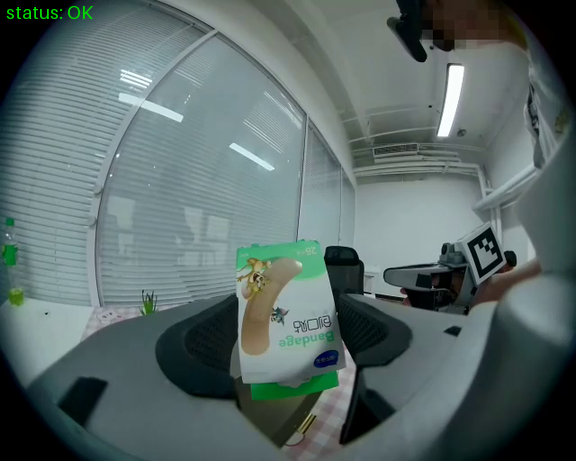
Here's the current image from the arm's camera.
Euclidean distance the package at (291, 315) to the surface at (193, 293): 61 centimetres
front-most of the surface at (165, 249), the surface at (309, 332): the surface at (309, 332)
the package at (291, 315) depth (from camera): 8 centimetres
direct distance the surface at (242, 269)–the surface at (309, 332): 6 centimetres
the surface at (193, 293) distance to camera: 48 centimetres
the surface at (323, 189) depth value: 149 centimetres
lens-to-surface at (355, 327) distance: 6 centimetres
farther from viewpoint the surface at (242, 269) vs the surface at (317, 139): the surface at (317, 139)
